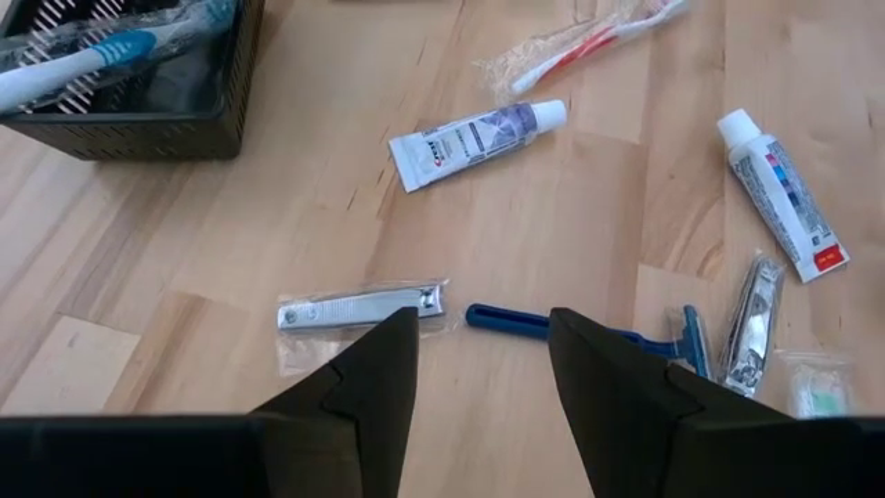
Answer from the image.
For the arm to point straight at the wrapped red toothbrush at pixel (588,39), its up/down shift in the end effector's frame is 0.087m up.
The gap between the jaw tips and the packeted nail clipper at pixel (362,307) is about 0.114m.
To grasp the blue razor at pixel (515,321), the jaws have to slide right.
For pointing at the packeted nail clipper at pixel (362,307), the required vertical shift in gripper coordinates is down.
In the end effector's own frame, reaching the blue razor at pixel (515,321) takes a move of 0.023m right, 0.050m down and 0.097m forward.
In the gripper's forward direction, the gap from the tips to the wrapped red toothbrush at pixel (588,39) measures 0.225m.
